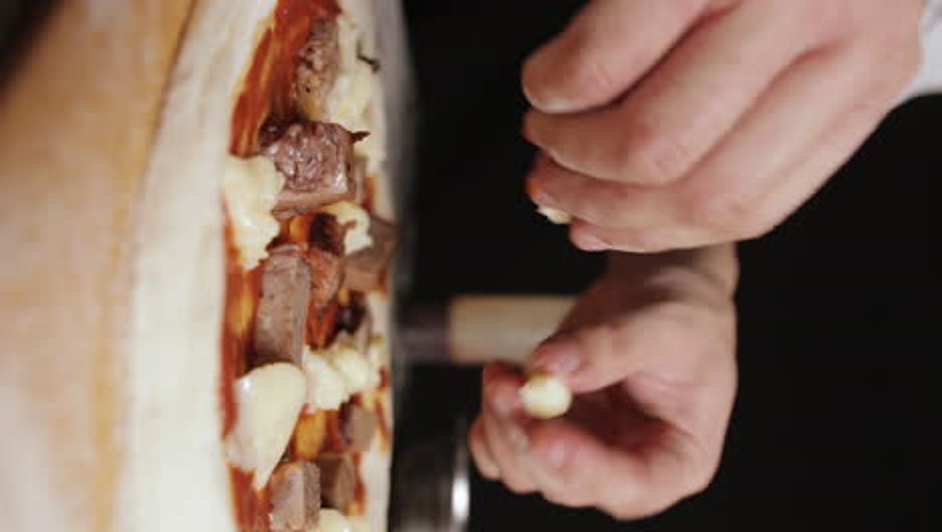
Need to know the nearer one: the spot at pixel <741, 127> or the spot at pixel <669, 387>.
spot at pixel <741, 127>
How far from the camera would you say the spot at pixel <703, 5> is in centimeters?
35.0
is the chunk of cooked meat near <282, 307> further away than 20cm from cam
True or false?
true
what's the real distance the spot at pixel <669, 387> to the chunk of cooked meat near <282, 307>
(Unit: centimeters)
18.3
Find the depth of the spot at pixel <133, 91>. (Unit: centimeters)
35.3
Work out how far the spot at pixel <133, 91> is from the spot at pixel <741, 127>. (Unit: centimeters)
16.2
